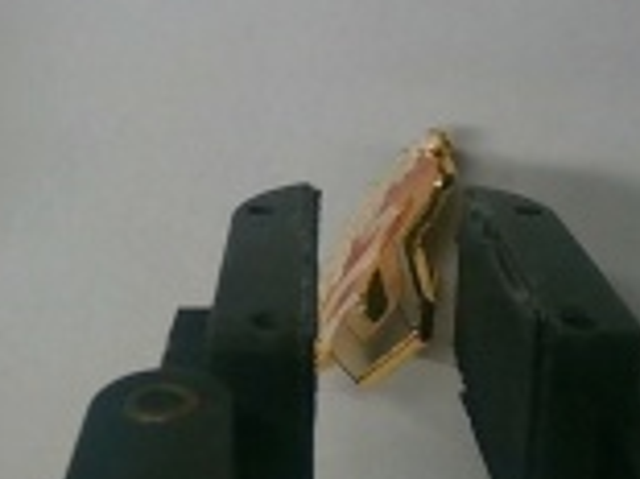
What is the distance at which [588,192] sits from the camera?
0.11 metres

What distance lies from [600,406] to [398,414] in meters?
0.06

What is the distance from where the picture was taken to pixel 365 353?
4.65 inches

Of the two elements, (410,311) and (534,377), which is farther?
(410,311)

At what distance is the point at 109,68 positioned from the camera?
187 mm

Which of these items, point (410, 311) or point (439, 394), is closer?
point (410, 311)

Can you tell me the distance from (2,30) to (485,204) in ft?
0.53

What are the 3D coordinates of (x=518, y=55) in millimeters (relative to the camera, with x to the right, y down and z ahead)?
(27, -25, 122)

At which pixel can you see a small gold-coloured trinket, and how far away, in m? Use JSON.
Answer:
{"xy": [386, 274], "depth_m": 0.103}

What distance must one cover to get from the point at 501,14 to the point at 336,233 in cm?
4.1

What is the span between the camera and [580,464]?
0.07 m

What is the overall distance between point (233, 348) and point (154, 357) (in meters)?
0.10

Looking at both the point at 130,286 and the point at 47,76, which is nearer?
the point at 130,286

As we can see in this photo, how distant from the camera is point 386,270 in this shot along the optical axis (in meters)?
0.10

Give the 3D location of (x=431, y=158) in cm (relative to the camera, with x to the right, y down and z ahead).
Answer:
(1.5, -1.1, 11.8)

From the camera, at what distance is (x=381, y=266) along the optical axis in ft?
0.34

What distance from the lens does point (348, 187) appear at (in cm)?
14.0

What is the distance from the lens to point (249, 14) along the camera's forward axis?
0.16 m
